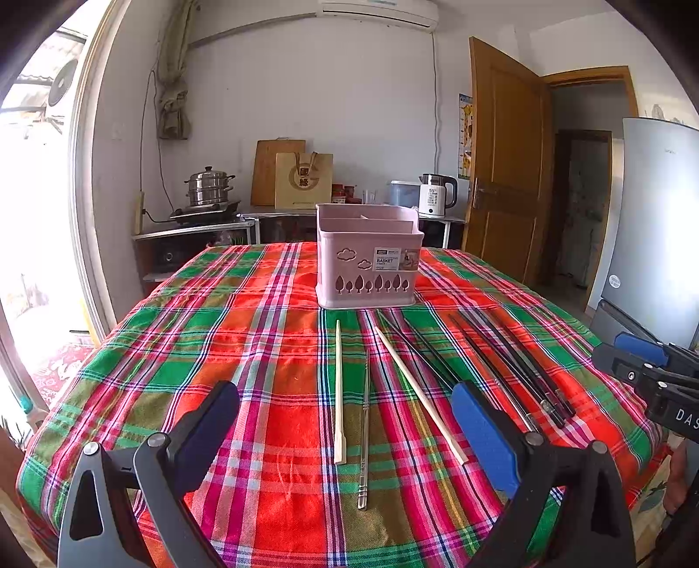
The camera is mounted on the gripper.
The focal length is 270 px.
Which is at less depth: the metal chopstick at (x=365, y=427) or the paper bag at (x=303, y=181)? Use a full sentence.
Between the metal chopstick at (x=365, y=427) and the paper bag at (x=303, y=181), the one closer to the camera is the metal chopstick.
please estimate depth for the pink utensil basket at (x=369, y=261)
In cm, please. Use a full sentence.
The pink utensil basket at (x=369, y=261) is at a depth of 36.4 cm.
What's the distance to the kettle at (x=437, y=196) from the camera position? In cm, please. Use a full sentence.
In camera coordinates, the kettle at (x=437, y=196) has a depth of 127.2 cm.
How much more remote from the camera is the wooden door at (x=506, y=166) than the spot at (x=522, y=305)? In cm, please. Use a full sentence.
Taking the spot at (x=522, y=305) as the reference, the wooden door at (x=506, y=166) is farther away by 84.3 cm.
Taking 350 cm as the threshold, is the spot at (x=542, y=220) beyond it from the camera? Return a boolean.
False
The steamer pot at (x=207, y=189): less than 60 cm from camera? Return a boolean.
False
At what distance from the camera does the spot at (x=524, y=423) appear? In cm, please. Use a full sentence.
The distance from the camera to the spot at (x=524, y=423) is 18.9 cm.
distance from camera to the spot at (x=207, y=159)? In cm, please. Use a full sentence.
The estimated depth of the spot at (x=207, y=159) from the camera is 139.7 cm.
